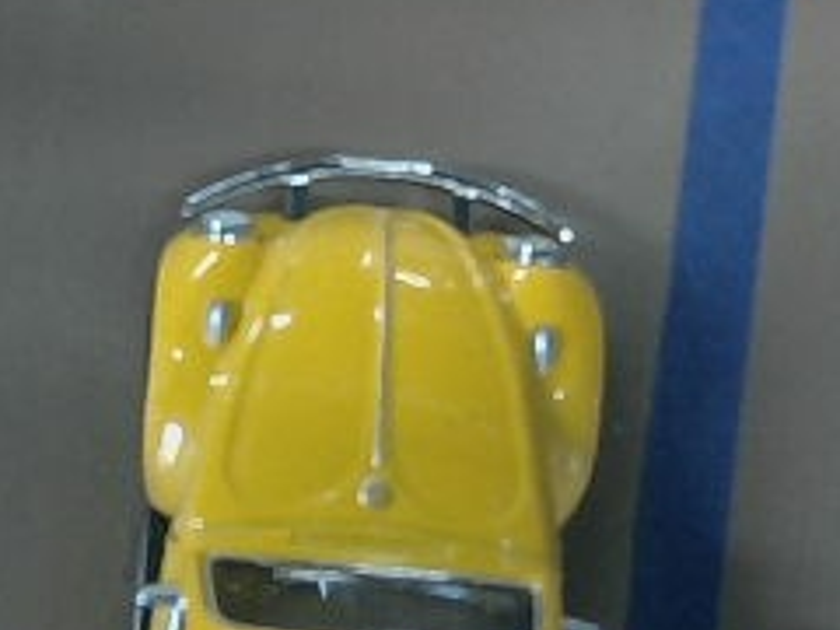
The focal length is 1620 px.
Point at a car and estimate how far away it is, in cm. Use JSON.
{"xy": [372, 386], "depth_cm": 14.9}
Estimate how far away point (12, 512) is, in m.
0.19
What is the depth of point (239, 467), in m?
0.15
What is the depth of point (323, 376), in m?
0.15
